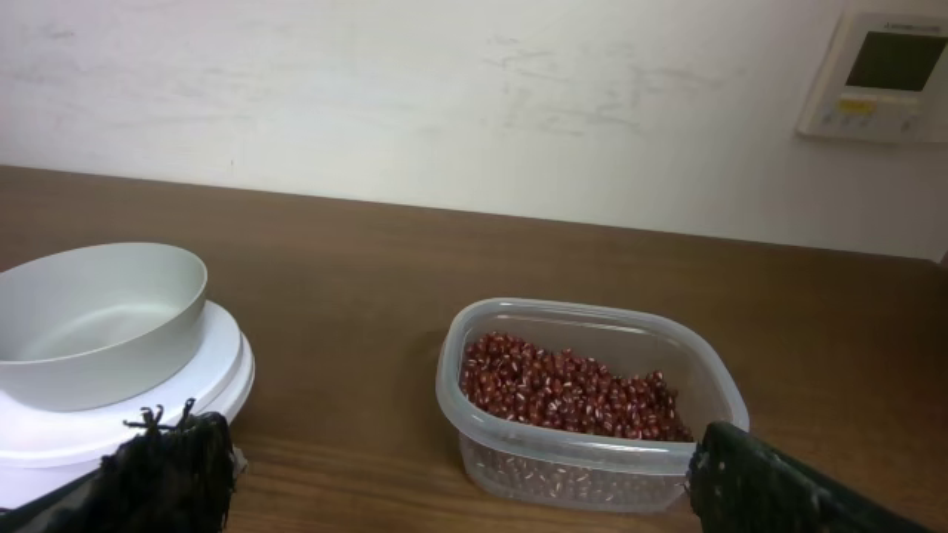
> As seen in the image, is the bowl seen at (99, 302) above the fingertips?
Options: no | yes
yes
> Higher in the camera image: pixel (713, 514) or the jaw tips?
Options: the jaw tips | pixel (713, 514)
the jaw tips
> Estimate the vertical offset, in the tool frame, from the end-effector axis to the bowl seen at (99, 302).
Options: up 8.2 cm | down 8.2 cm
down 8.2 cm
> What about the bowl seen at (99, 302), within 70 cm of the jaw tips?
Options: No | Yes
Yes
